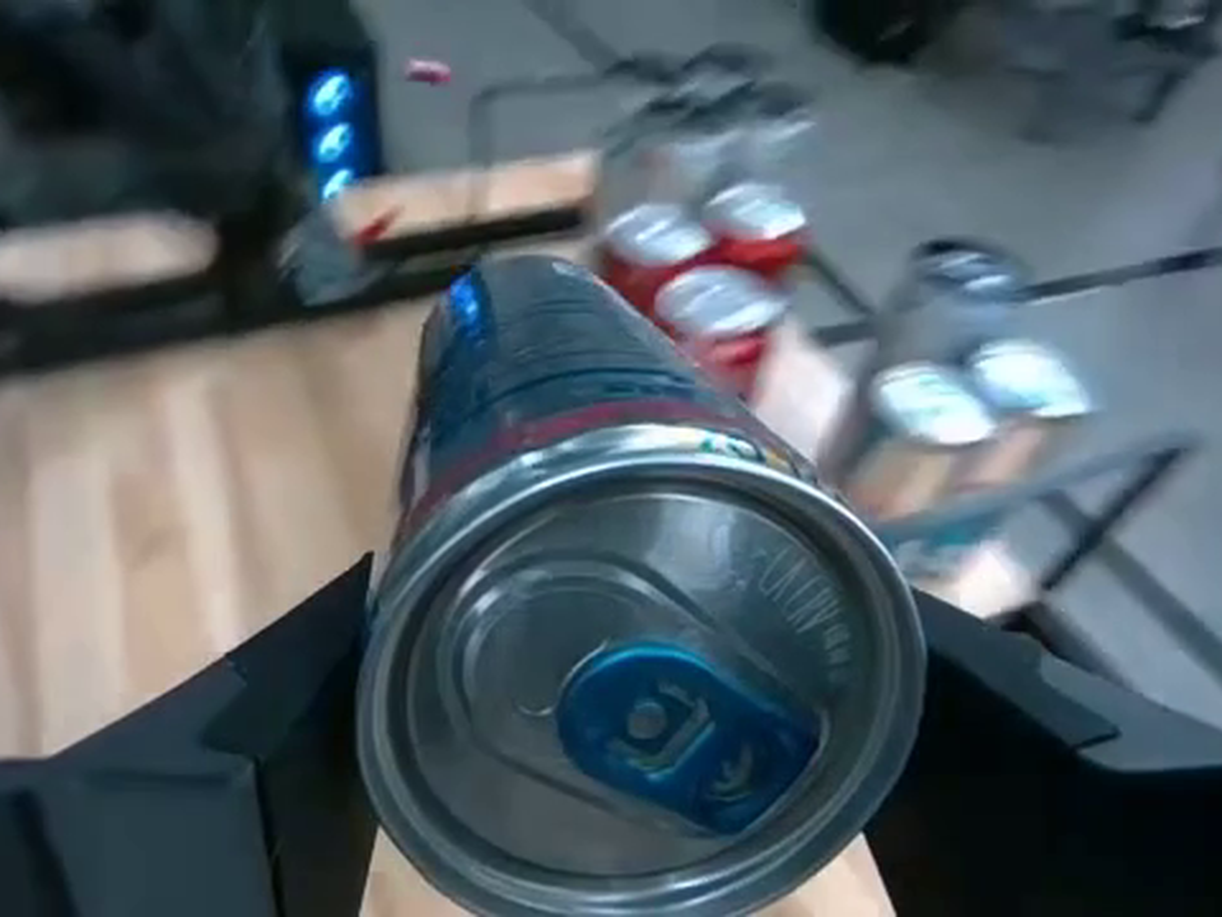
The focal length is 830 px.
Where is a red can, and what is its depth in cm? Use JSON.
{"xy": [752, 215], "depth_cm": 49.4}
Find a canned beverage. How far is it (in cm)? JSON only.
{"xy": [640, 676], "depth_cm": 7.2}
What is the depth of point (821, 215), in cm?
246.2
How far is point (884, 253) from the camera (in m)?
2.338
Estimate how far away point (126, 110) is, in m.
0.249
